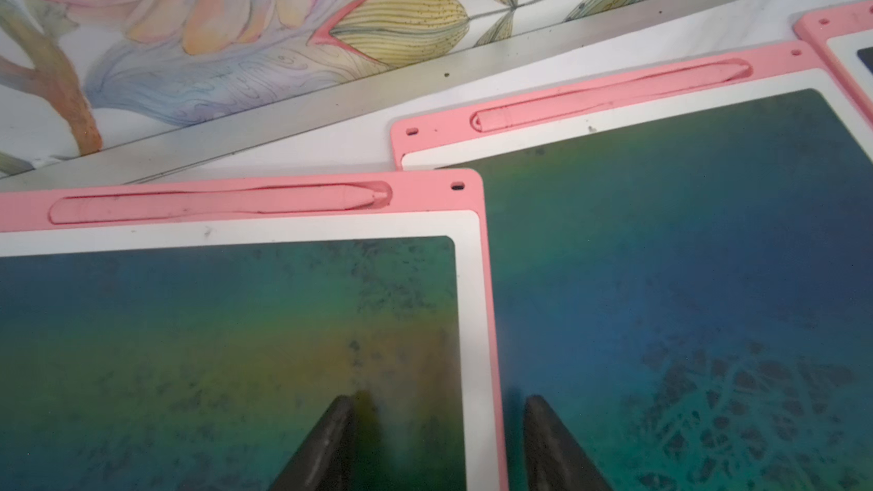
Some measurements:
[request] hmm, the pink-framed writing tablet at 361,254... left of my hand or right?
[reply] Left.
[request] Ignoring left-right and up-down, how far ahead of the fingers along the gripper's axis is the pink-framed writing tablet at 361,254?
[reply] 4.0cm.
